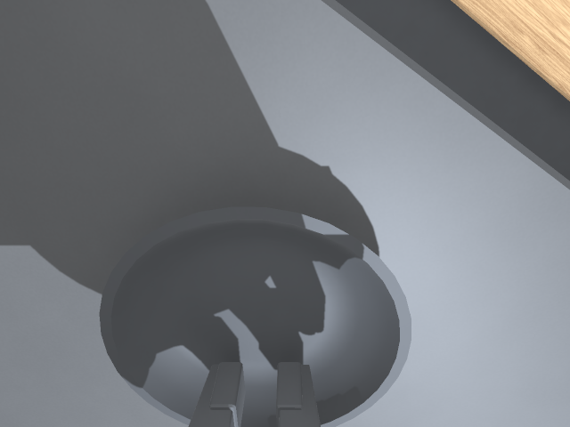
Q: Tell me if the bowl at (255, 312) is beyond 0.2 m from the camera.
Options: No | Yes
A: No
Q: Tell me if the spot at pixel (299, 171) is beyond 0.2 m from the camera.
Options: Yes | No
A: No
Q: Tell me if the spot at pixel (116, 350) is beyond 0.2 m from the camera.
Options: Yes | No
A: No
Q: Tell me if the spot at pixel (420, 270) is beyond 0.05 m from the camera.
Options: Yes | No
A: Yes
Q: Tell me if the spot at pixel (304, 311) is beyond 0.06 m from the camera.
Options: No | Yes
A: Yes
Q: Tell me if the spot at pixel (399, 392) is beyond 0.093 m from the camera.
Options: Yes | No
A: Yes
